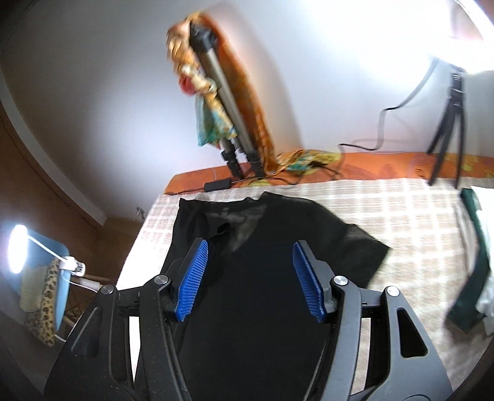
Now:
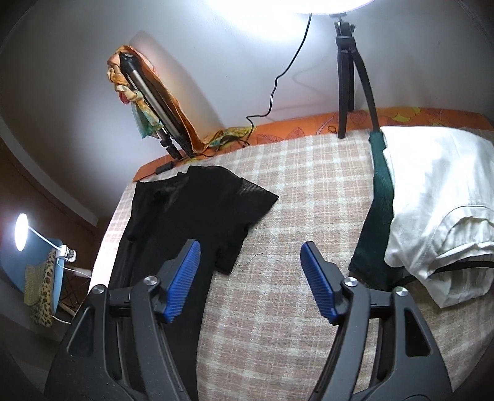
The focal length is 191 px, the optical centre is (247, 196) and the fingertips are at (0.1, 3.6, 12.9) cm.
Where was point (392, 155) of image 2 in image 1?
[486, 220]
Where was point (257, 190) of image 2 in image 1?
[367, 239]
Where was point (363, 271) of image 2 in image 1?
[458, 319]
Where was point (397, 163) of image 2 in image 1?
[490, 228]
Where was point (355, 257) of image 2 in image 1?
[455, 307]
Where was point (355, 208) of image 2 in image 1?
[450, 261]
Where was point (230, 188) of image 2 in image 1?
[333, 233]
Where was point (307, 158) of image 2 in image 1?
[407, 205]
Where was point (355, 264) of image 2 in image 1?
[453, 312]
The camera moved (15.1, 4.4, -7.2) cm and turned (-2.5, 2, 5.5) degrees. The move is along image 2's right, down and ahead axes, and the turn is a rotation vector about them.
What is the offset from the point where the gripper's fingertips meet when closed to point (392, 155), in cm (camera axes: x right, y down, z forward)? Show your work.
Same point in image 1: (486, 220)
Lens distortion: too large to triangulate
Depth: about 16.4 cm
Right of the camera: about 16.2 cm
Down from the camera: about -4.5 cm
Offset = (right, down, depth) - fingertips = (16.2, -4.5, 16.4) - (0.1, 3.6, 12.9) = (16.1, -8.1, 3.5) cm
Between the fingers? no
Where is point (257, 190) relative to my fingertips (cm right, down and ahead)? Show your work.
Same point in image 1: (367, 239)
Lens distortion: too large to triangulate
Depth: about 30.1 cm
Right of the camera = (x - centre x) * depth / focal length = (257 - 247) * 30.1 / 191 = 1.6 cm
Down from the camera = (y - centre y) * depth / focal length = (190 - 196) * 30.1 / 191 = -0.9 cm
Offset = (right, down, depth) - fingertips = (1.6, -0.9, 30.1) - (0.1, 3.6, 12.9) = (1.5, -4.5, 17.2) cm
Between the fingers? no
